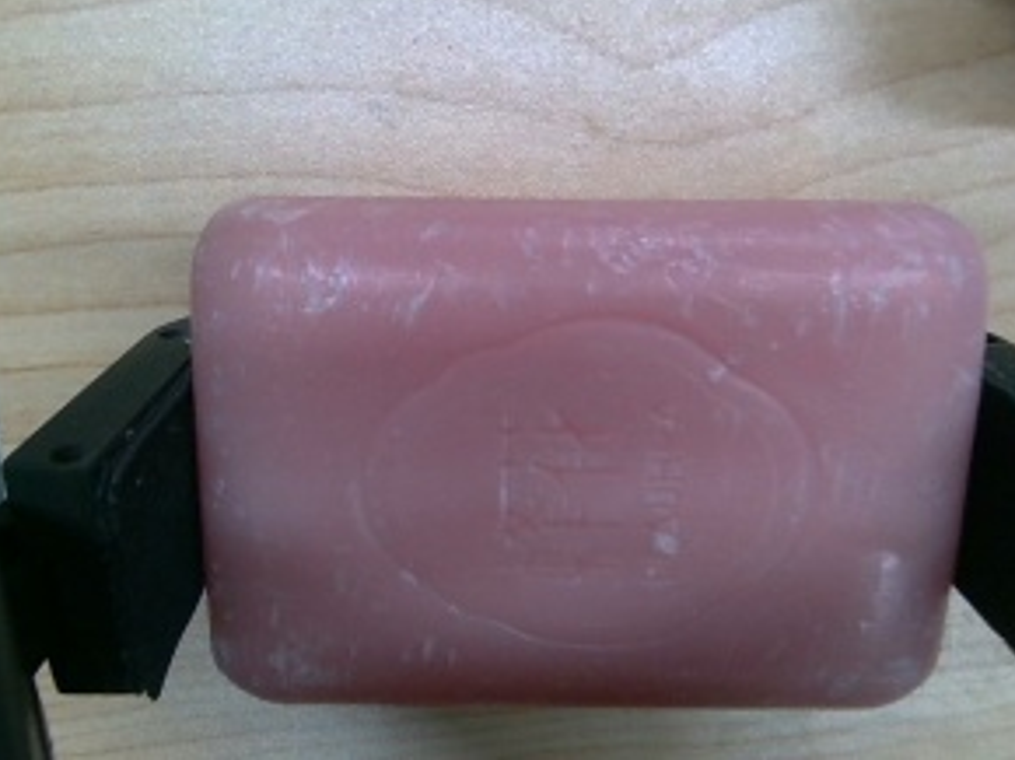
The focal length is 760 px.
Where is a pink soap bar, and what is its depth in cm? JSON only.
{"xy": [589, 418], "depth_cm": 7.0}
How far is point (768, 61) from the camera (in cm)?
9.9
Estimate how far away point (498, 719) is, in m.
0.113
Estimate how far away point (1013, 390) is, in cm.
7.5
